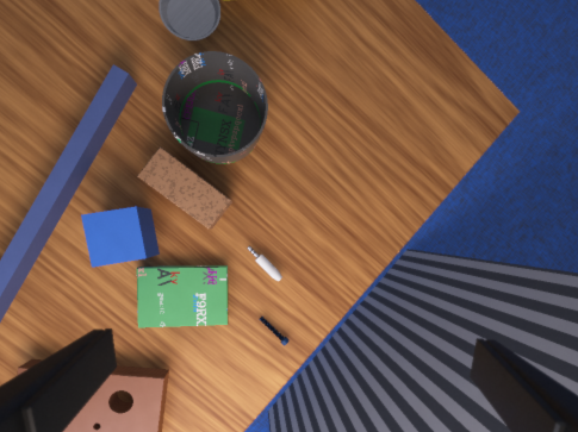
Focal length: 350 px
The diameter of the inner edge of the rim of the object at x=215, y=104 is 8 cm.
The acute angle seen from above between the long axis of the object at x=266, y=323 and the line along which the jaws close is 44 degrees.
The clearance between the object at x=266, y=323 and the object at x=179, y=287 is 3 cm.
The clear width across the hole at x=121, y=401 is 2 cm.
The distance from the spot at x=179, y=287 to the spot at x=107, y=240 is 7 cm.
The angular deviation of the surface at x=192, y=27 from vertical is 90 degrees.
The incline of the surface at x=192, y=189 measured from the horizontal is 0 degrees.
